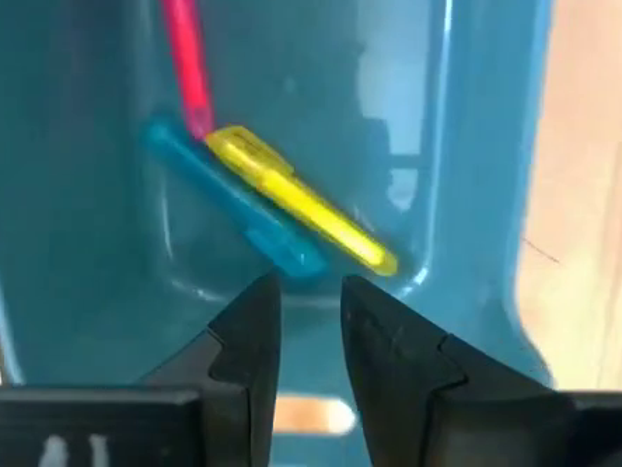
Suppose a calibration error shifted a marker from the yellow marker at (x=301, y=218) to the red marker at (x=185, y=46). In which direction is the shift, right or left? left
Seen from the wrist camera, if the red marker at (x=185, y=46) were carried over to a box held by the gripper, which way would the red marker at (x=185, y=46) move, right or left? right
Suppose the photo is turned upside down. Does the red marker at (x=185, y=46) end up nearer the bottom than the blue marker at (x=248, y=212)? yes
